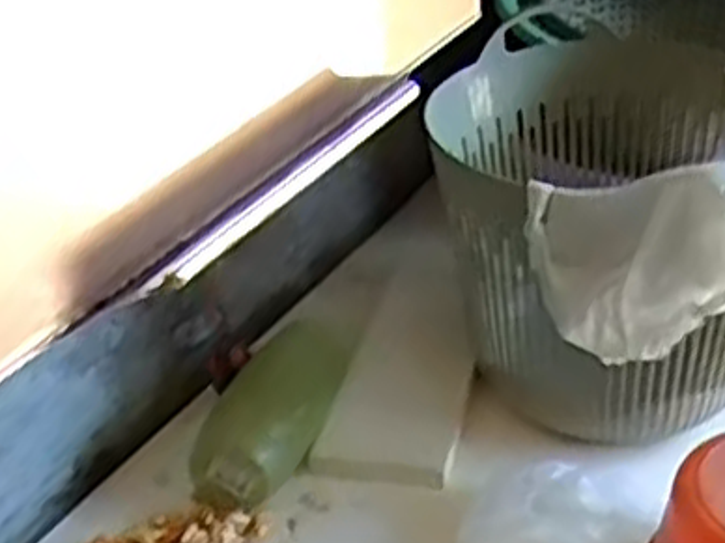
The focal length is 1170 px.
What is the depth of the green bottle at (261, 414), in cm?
85.6
